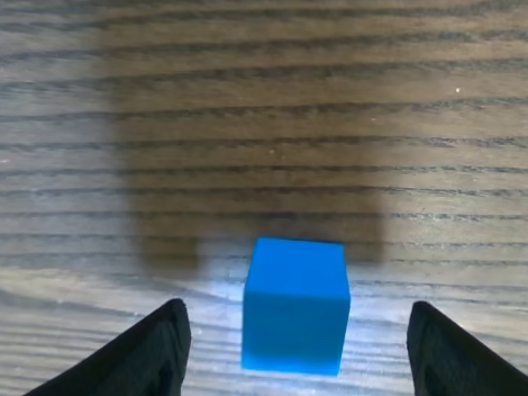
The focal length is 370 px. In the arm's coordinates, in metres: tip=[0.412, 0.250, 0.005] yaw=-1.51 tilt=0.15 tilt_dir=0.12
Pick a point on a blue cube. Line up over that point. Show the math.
Blue cube: at (296, 304)
Spot straight below the gripper: (300, 319)
Gap right in the picture ~ -0.001 m
Gap up in the picture ~ 0.009 m
Picture right, in the arm's axes = (cos(yaw), sin(yaw)) = (cos(-1.51), sin(-1.51)) = (0.061, -0.998)
Picture up, in the arm's axes = (-sin(yaw), cos(yaw)) = (0.998, 0.061)
Move = gap right * picture right + gap up * picture up = -0.001 * (0.061, -0.998) + 0.009 * (0.998, 0.061) = (0.009, 0.002) m
Target = tip + move = (0.412, 0.250) + (0.009, 0.002) = (0.421, 0.252) m
Length of the move = sqrt(0.009**2 + 0.002**2) = 0.009 m
Lined up before the move (within 0.02 m)? 0.009 < 0.02, so yes
